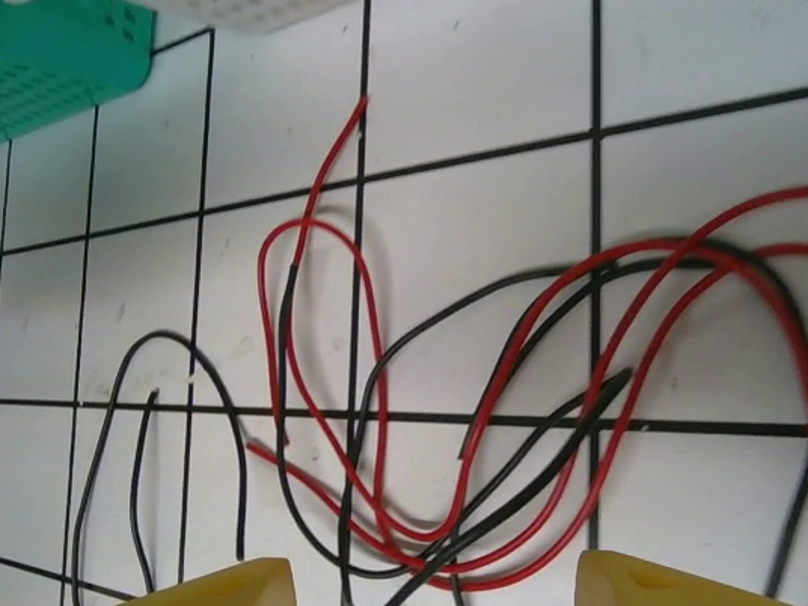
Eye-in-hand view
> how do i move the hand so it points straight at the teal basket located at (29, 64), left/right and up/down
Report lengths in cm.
left by 18.9, up by 7.7
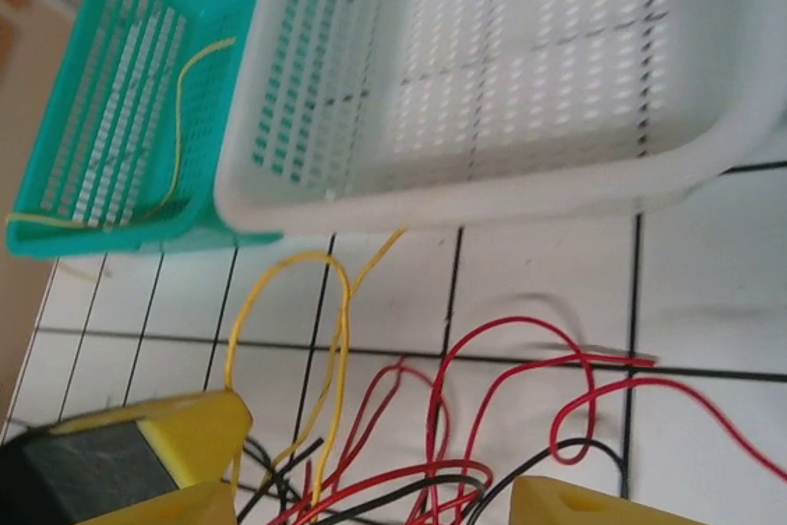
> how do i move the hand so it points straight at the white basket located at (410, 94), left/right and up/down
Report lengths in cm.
right by 3.5, up by 3.3
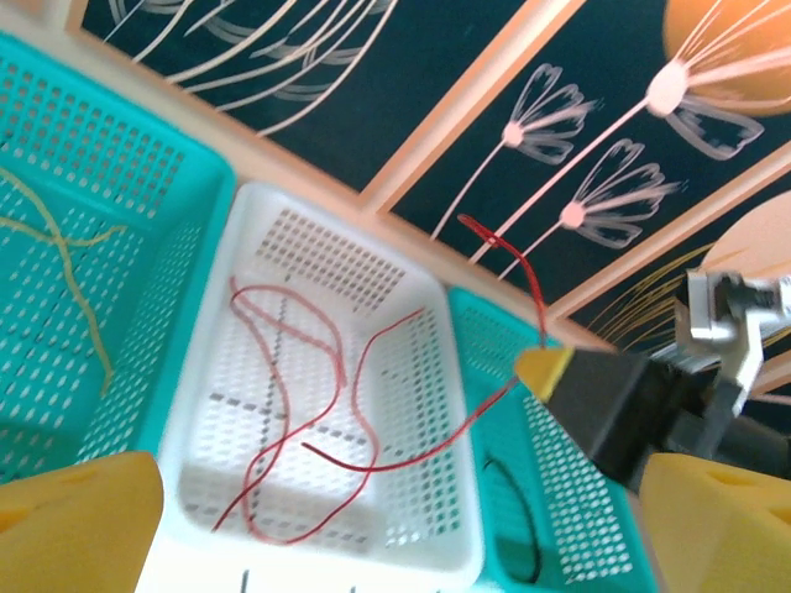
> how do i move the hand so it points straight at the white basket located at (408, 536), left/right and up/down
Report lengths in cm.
right by 1.1, down by 31.3
